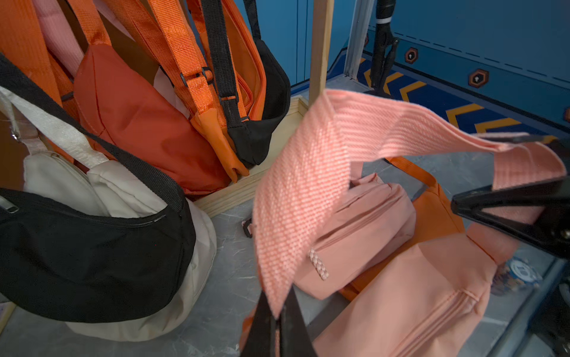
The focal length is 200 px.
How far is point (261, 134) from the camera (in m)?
0.37
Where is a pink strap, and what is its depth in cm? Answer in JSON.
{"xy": [62, 43], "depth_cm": 25.7}
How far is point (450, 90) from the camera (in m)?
0.60
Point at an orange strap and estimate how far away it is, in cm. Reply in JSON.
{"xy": [86, 23], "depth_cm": 22.6}
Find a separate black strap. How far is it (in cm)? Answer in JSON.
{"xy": [252, 23], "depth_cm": 39.4}
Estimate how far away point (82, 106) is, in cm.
24.6
